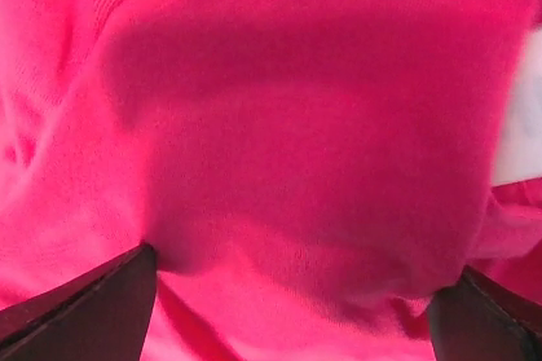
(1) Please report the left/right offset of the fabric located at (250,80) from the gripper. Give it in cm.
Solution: Left: 0.8 centimeters.
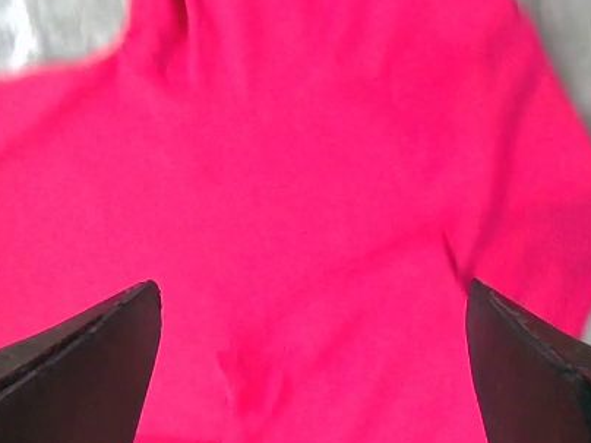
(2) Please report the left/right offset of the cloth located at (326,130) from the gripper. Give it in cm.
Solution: Right: 0.2 centimeters.
